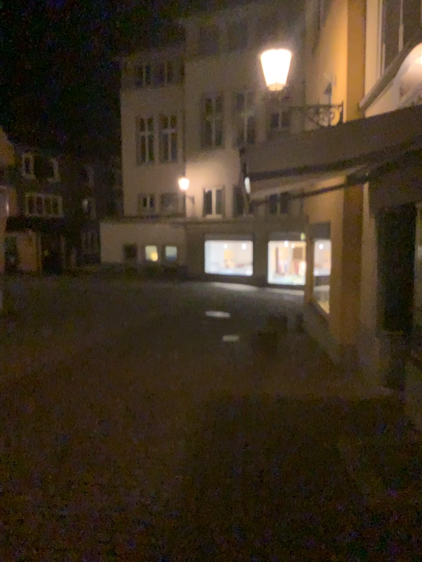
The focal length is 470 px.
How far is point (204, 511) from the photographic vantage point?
9.71ft

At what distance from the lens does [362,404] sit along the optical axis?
4898mm

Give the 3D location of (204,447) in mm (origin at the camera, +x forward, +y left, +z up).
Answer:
(3914, 47, -1430)

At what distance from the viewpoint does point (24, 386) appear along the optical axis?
492cm

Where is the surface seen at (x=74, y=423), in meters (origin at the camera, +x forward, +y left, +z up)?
(4.19, 1.20, -1.32)

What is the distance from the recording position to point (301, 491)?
10.5 feet

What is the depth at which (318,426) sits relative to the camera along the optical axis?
14.4 ft

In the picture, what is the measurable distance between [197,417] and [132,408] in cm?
65

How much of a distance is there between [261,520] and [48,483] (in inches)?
55.9

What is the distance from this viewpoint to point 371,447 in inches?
152

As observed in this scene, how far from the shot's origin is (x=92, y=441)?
385 centimetres

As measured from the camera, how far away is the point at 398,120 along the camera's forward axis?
117 inches

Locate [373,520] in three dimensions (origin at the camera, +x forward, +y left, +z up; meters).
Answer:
(2.80, -0.97, -1.45)

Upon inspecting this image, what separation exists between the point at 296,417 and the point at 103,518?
2.36m

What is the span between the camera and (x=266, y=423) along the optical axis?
452 cm
